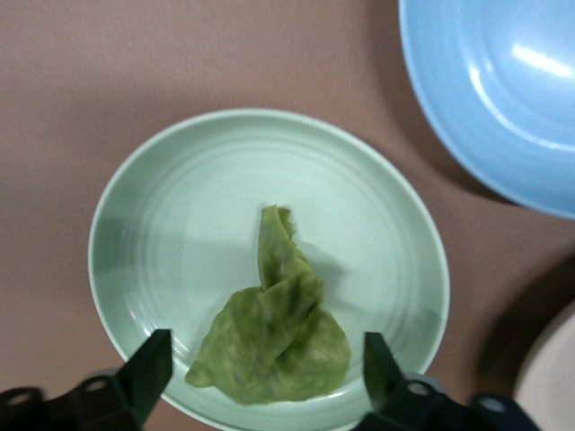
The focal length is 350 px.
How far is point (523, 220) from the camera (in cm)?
17.5
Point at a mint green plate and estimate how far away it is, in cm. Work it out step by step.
Pixel: (180, 224)
Edge pixels: (89, 269), (447, 269)
Apparent size = 447 - 89 = 358 px
Real size ≈ 18.6 cm
Depth = focal length · real size / apparent size = 350 · 18.6 / 358 = 18.2 cm
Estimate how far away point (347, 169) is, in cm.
16.9
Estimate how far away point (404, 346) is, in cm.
18.2
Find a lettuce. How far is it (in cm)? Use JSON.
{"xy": [274, 345], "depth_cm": 17.6}
